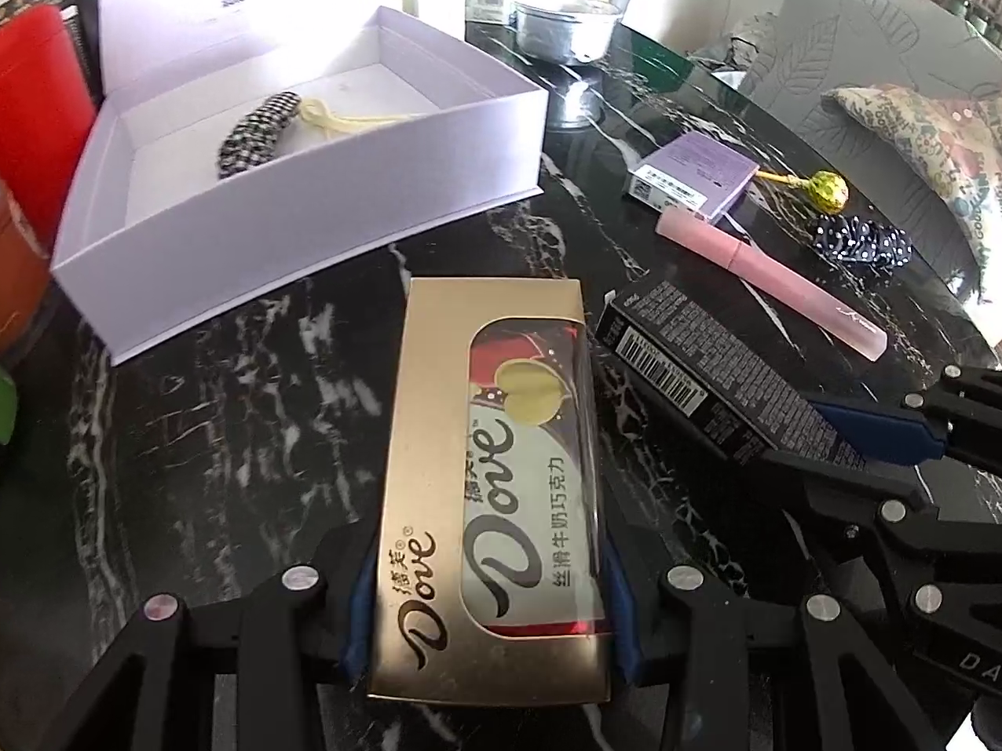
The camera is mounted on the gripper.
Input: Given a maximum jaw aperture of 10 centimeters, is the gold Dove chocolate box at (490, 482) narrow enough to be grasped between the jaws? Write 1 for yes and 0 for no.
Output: 1
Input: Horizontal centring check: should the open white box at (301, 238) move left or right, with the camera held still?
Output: Right
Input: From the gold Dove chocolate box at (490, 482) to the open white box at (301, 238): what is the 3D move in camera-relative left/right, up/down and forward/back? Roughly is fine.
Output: Left 8 centimeters, up 7 centimeters, forward 9 centimeters
